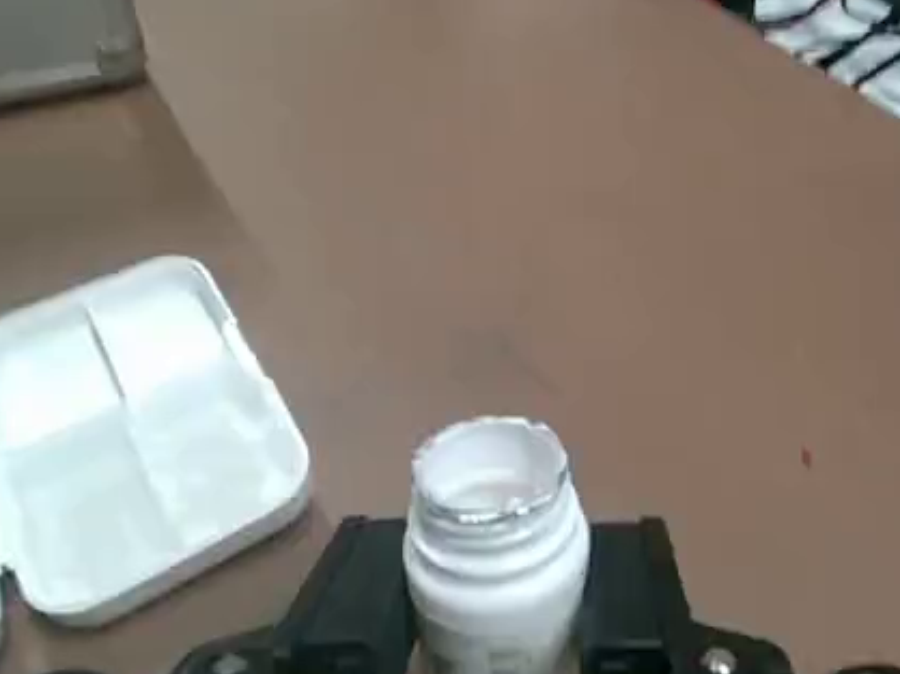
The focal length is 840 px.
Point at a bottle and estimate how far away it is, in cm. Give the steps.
Pixel: (494, 584)
Opposite edges: (408, 583), (584, 583)
Size in the image = 584 - 408 = 176 px
True size ≈ 2.6 cm
Distance = focal length · true size / size in the image = 840 · 2.6 / 176 = 12.4 cm
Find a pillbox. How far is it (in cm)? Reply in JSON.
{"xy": [74, 440], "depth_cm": 23.4}
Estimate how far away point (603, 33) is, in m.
0.49
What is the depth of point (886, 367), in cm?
31.7
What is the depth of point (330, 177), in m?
0.36
